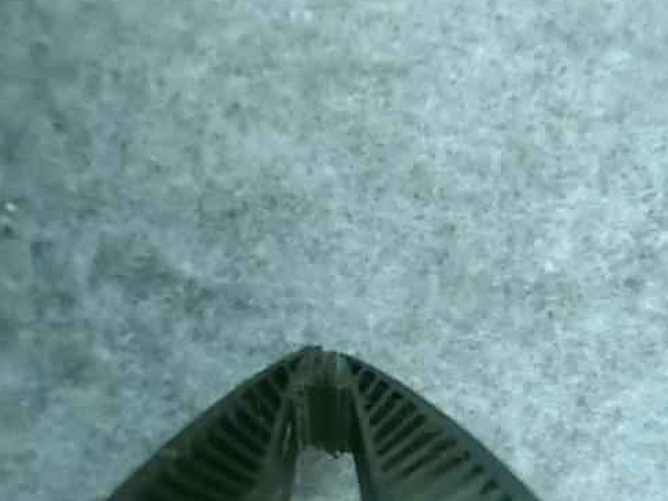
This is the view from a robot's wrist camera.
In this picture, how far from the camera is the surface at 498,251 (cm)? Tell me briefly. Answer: About 13.0 cm from the camera.
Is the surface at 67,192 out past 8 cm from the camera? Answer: yes
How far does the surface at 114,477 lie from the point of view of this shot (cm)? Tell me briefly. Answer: Around 12.4 cm.
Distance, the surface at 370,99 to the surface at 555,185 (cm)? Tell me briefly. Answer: Estimated: 4.4 cm.
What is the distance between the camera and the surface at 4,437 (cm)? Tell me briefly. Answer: Around 12.2 cm.
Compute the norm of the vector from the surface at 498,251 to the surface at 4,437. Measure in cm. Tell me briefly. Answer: Estimated: 10.4 cm.
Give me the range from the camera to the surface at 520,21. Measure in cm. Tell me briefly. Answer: Around 13.2 cm.
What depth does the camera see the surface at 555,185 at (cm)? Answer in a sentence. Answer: The depth is 13.2 cm.
